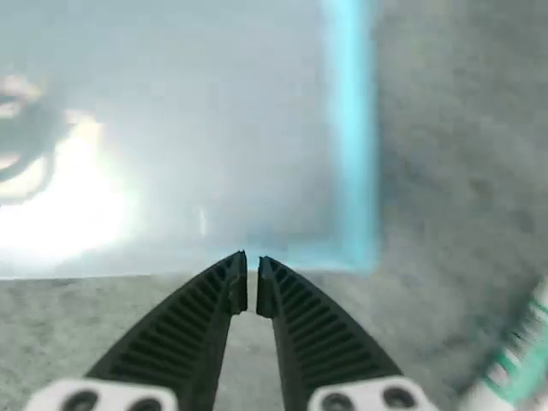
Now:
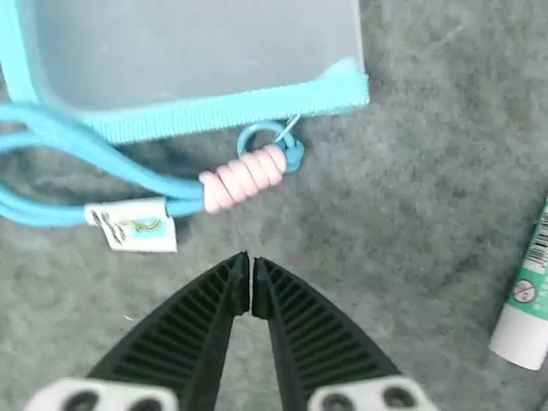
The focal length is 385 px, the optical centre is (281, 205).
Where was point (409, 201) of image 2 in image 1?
[416, 283]
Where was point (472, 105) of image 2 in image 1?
[489, 210]
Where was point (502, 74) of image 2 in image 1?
[523, 187]
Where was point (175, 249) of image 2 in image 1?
hidden
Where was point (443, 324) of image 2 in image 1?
[424, 386]
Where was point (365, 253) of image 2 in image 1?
[369, 320]
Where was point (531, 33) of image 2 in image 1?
out of view
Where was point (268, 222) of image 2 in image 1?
hidden
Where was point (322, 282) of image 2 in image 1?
hidden
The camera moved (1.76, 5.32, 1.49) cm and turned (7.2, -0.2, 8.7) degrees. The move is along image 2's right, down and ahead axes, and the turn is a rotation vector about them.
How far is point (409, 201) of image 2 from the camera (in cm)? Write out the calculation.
Same point in image 1: (416, 283)
Lens distortion: small
Without the rotation = (416, 283) rotated by (-7.2, 0.2, -8.7) degrees = (436, 312)
Parallax in y = 312 - 201 = 111 px
Pixels from centre = 312 - 205 = 107 px
Depth = (focal length × move down - pixels from centre × move ahead) / parallax = (385 × 5.32 - 107 × 1.49) / 111 = (2048.2 - 159.43) / 111 = 1888.77 / 111 = 17.0 cm
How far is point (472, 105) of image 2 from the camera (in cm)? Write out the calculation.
Same point in image 1: (489, 210)
Lens distortion: small
Without the rotation = (489, 210) rotated by (-7.2, 0.2, -8.7) degrees = (494, 227)
Parallax in y = 227 - 105 = 122 px
Pixels from centre = 227 - 205 = 22 px
Depth = (focal length × move down - pixels from centre × move ahead) / parallax = (385 × 5.32 - 22 × 1.49) / 122 = (2048.2 - 32.78) / 122 = 2015.42 / 122 = 16.5 cm
